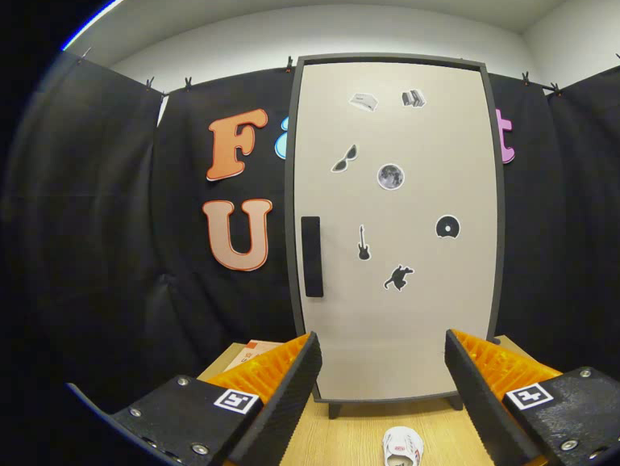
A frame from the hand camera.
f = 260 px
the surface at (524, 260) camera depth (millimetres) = 836
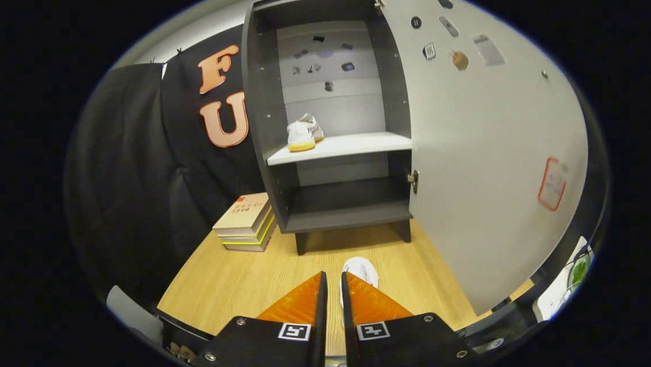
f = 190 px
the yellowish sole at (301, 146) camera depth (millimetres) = 407
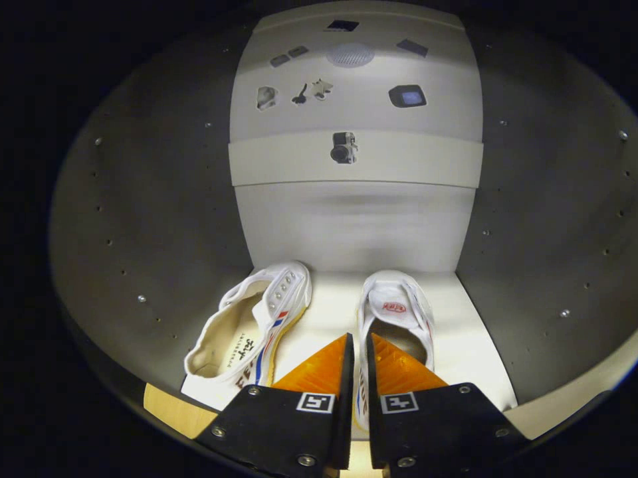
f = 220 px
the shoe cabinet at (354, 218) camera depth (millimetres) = 293
